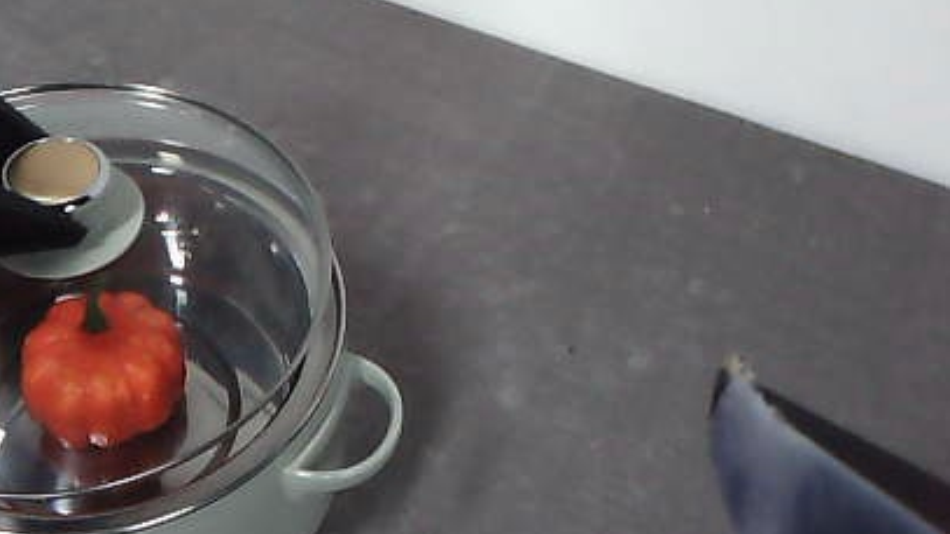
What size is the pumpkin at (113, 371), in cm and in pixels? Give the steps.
Actual size ≈ 8.1 cm
Edges: (19, 371), (185, 371)
Apparent size = 185 - 19 = 166 px
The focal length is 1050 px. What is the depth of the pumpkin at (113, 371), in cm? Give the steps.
Distance = focal length * actual size / apparent size = 1050 * 8.1 / 166 = 51.2 cm
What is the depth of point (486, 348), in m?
0.67
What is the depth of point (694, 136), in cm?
82.1
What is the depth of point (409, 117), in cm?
81.9
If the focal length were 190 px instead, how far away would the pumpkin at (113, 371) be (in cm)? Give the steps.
Distance = focal length * actual size / apparent size = 190 * 8.1 / 166 = 9.3 cm
